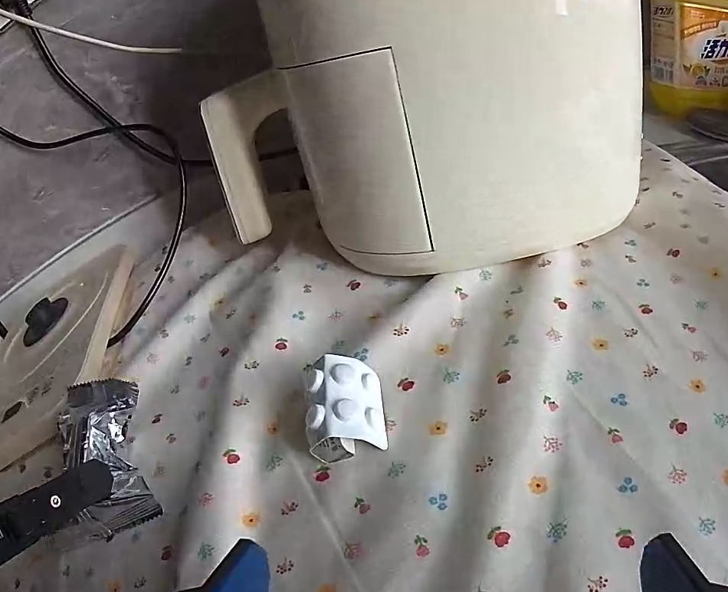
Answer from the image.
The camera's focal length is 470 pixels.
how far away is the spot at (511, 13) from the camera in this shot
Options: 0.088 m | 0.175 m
0.175 m
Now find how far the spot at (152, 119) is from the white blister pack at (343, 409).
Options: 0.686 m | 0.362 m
0.362 m
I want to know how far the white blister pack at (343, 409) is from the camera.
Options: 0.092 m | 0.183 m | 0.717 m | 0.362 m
0.183 m
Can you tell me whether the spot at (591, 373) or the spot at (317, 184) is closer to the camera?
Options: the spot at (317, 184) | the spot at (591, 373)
the spot at (591, 373)
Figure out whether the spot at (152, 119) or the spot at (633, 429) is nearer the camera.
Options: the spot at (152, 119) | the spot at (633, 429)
the spot at (633, 429)
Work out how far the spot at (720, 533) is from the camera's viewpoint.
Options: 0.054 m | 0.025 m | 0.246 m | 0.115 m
0.115 m
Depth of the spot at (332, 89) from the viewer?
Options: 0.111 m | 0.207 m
0.207 m
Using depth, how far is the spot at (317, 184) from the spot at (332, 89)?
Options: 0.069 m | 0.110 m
0.069 m
